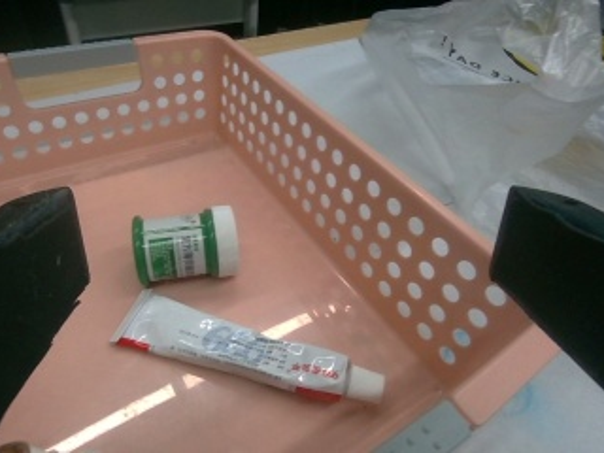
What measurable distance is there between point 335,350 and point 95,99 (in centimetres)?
23.4

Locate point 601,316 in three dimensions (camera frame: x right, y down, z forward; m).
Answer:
(0.046, 0.014, 0.067)

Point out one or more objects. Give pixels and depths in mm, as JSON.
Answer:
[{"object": "jar", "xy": [185, 246], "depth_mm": 213}, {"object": "tube", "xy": [246, 346], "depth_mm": 198}]

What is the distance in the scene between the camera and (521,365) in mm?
135

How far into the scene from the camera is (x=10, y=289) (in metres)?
0.059

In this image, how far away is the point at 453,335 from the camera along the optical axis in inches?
7.71

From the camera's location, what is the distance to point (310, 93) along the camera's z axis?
0.431 m

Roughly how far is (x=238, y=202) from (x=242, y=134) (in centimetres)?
6.0

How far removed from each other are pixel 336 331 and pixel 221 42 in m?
0.220

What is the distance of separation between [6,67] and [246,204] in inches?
6.85

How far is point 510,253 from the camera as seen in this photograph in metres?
0.085

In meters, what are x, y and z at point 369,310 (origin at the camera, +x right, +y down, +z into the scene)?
(0.038, 0.048, 0.240)

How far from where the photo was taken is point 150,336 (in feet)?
0.656

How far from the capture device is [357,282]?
0.246 metres

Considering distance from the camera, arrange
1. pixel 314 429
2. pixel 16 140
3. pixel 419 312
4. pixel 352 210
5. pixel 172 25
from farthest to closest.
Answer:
pixel 172 25, pixel 16 140, pixel 352 210, pixel 419 312, pixel 314 429

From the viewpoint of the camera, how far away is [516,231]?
0.083 metres

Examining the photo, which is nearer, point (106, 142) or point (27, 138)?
point (27, 138)

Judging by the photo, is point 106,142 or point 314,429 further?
point 106,142
